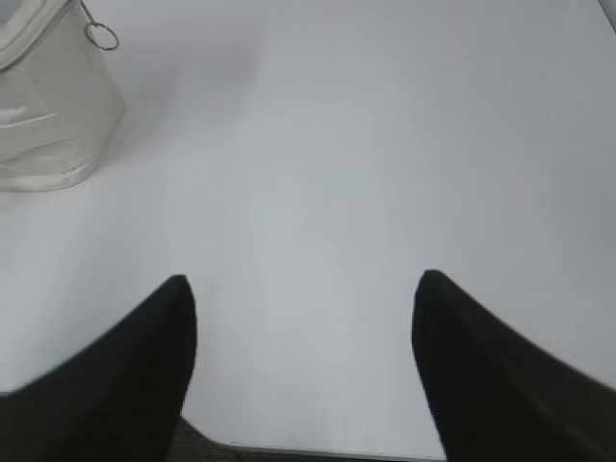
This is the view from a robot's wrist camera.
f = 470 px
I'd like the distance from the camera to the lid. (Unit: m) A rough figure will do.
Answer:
0.32 metres
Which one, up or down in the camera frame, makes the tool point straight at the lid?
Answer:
Up
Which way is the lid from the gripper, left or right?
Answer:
Left
